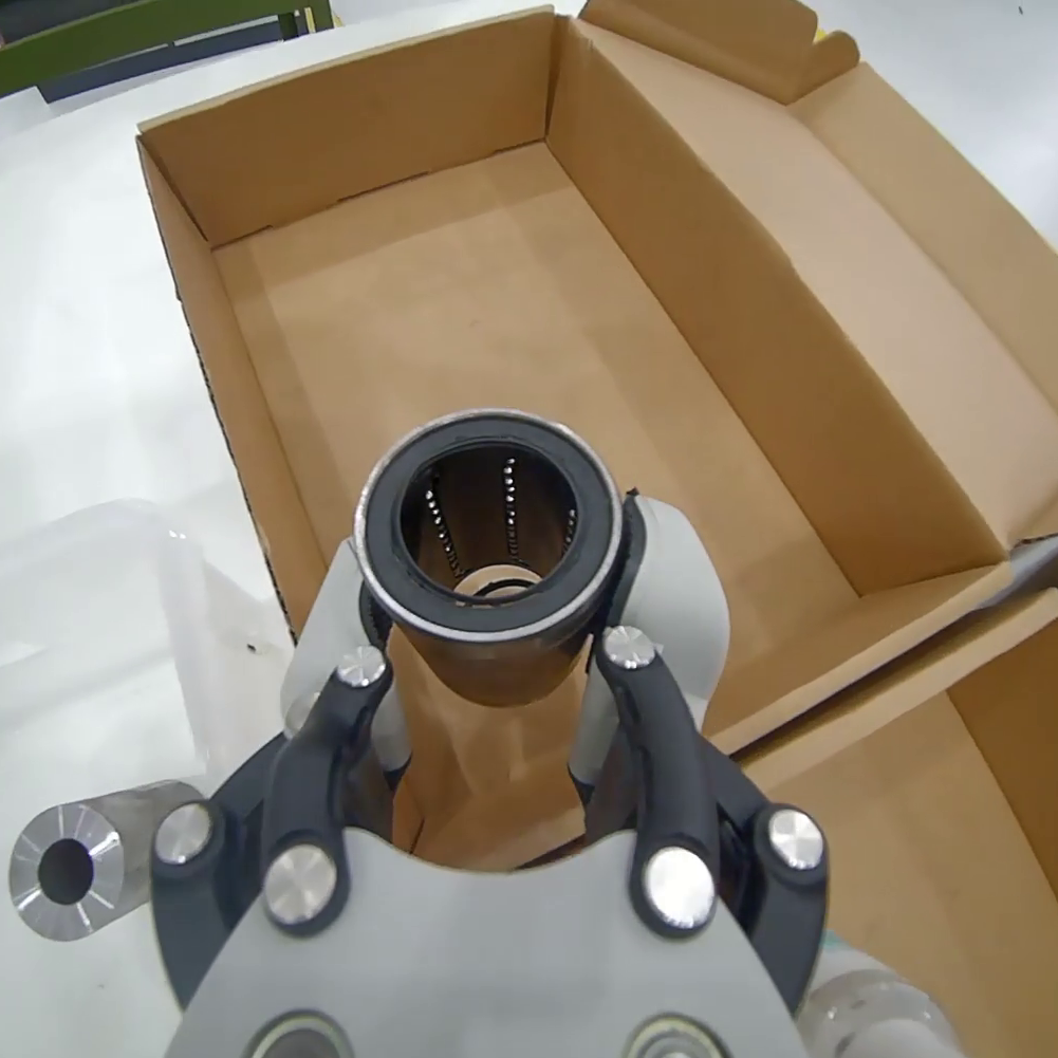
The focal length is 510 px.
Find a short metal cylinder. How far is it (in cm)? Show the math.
Location: (62, 873)
Opposite edges: (94, 798), (120, 916)
Size in the image = √((120 − 94)² + (916 − 798)²) = 121 px
Physical size ≈ 3.4 cm
Distance = focal length × physical size ÷ size in the image = 510 × 3.4 ÷ 121 = 14.3 cm
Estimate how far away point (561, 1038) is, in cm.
4.5
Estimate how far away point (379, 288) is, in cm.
25.6
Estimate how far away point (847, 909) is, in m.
0.175
